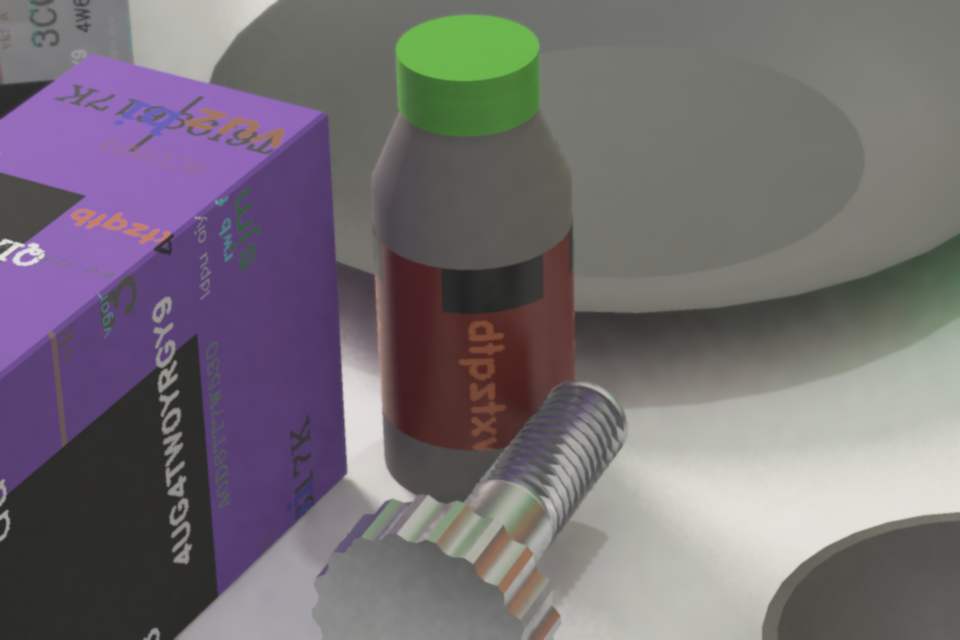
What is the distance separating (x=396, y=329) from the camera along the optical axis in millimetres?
781

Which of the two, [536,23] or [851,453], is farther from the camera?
[536,23]

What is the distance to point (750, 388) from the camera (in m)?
0.834

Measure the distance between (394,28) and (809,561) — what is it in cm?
28.4

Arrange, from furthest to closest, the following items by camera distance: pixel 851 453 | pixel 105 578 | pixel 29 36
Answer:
pixel 29 36 → pixel 851 453 → pixel 105 578

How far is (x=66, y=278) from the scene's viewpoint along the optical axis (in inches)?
27.70

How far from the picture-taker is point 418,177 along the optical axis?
76.0cm

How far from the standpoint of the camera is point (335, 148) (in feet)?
3.011

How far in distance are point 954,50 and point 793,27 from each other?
0.162ft

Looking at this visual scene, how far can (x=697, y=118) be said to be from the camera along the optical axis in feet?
3.071

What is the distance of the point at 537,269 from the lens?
769 mm

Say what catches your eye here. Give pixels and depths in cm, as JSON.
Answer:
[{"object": "bottle", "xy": [469, 254], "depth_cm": 76.2}, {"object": "plate", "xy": [673, 132], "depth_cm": 93.0}]

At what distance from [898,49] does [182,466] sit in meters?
0.285

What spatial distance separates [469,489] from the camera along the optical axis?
0.793m

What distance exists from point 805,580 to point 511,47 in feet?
0.423

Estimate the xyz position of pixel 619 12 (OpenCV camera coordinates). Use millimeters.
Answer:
(38, -83, 979)

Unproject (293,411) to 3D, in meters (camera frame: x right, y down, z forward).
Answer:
(-0.040, 0.020, 0.778)

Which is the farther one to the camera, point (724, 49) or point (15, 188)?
point (724, 49)
